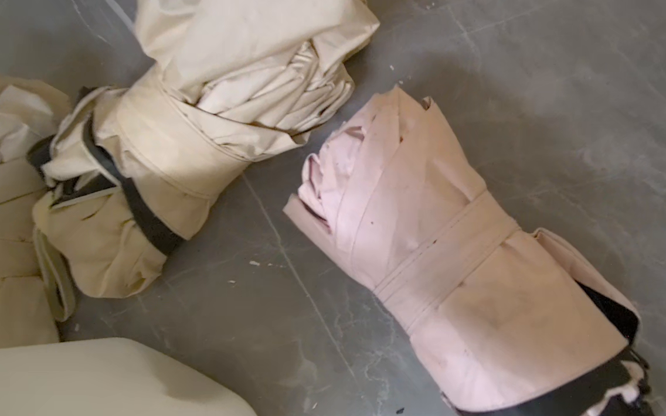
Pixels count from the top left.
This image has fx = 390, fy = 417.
depth at the pink umbrella located at (467,299): 13.9 centimetres
farther from lens, the spot at pixel (35,279) or the spot at pixel (476,269): The spot at pixel (35,279)
the spot at pixel (474,19) depth: 20.6 centimetres
closer: the spot at pixel (655,172) or the spot at pixel (179,293): The spot at pixel (655,172)
range to the spot at pixel (56,238): 20.9 centimetres
lens-to-spot at pixel (31,159) distance: 21.9 centimetres
distance from the pink umbrella located at (467,299) to the spot at pixel (476,269): 1.1 centimetres
